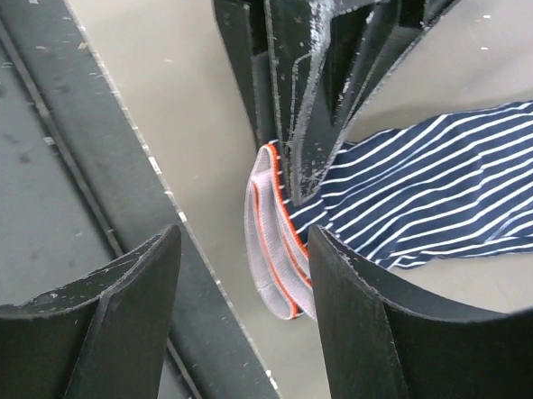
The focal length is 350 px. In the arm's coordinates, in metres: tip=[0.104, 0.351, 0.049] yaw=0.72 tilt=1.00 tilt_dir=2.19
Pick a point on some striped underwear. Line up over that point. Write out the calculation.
Striped underwear: at (446, 186)
Spot straight below the gripper: (233, 232)
Error right in the image ≈ 0.118 m
Error up in the image ≈ 0.025 m
Image right, in the arm's axes = (cos(yaw), sin(yaw)) = (cos(0.72), sin(0.72)) = (0.752, 0.659)
Image up, in the arm's axes = (-sin(yaw), cos(yaw)) = (-0.659, 0.752)
Move = error right × image right + error up × image up = 0.118 × (0.752, 0.659) + 0.025 × (-0.659, 0.752) = (0.072, 0.097) m
Target = tip + move = (0.104, 0.351) + (0.072, 0.097) = (0.176, 0.448) m
Length of the move = √(0.072² + 0.097²) = 0.121 m
Already lined up (within 0.02 m)? 0.121 ≥ 0.02, so no
